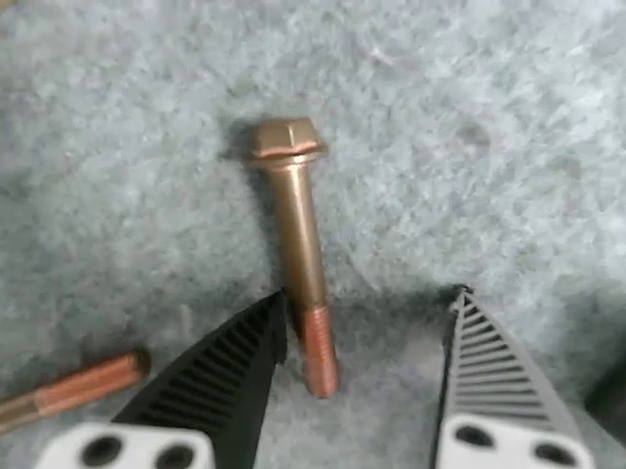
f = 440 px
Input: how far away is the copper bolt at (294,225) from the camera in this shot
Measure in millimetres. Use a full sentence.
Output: Along the camera's viewing axis, the copper bolt at (294,225) is 107 mm out.
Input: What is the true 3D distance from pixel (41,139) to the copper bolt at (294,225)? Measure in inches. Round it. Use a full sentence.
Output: The distance from pixel (41,139) to the copper bolt at (294,225) is 3 in.
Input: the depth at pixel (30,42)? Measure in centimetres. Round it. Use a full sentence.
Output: In this image, the depth of pixel (30,42) is roughly 11 cm.
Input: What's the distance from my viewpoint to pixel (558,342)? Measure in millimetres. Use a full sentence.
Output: Pixel (558,342) lies at roughly 121 mm from the camera.
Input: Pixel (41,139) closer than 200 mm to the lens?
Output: Yes
